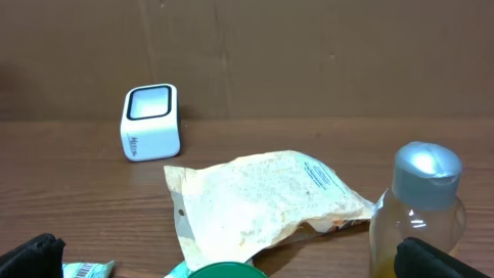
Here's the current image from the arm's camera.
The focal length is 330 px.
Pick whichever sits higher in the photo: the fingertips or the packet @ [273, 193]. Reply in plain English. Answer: In the photo, the packet @ [273, 193] appears higher than the fingertips.
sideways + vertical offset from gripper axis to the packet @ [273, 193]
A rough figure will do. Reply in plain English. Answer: It's 37mm right and 133mm down in the gripper's frame.
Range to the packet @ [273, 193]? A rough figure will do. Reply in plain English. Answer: Approximately 349mm.
